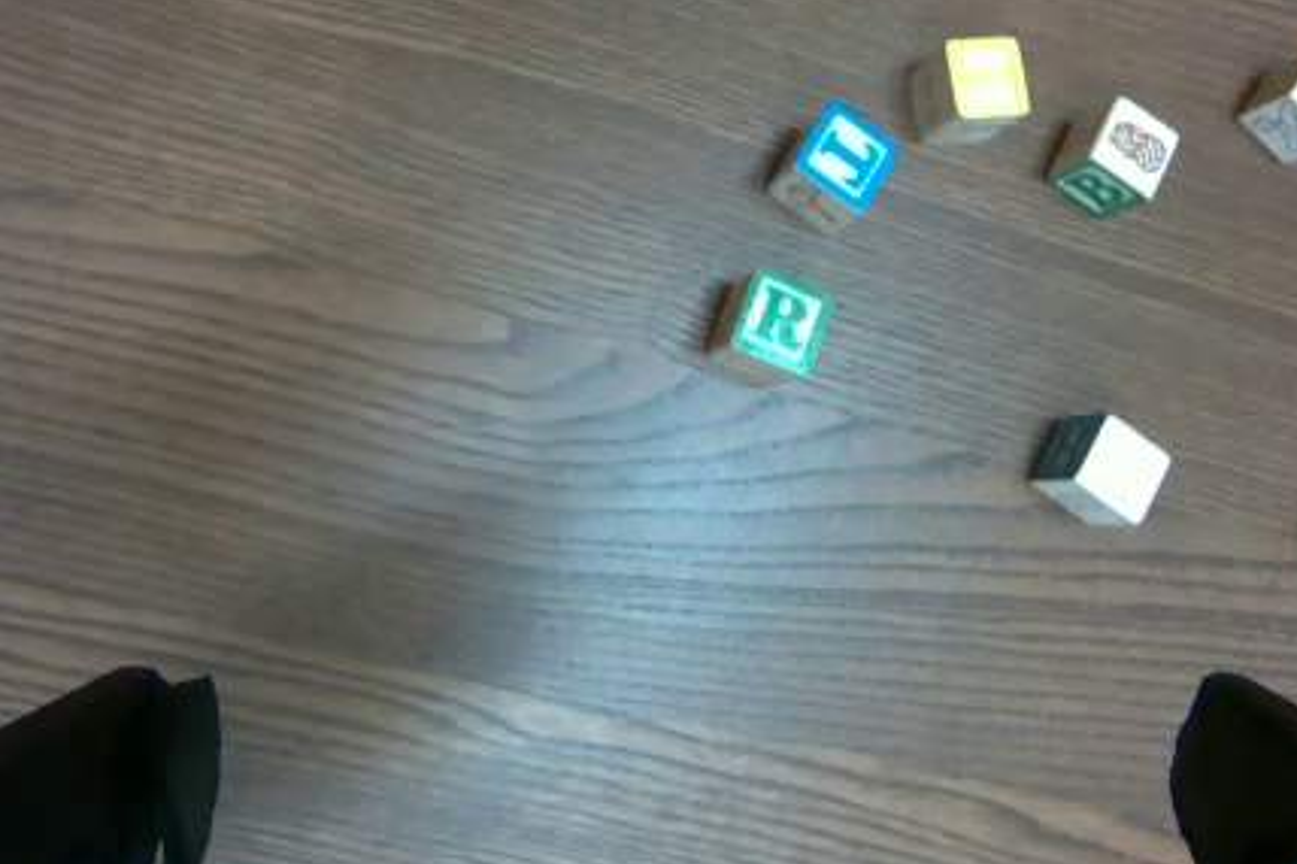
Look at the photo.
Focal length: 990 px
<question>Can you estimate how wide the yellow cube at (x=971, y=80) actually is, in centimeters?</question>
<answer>4.1 cm.</answer>
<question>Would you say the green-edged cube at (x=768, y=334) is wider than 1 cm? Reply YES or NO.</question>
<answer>YES.</answer>
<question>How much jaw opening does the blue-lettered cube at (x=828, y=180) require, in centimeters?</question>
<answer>3.2 cm.</answer>
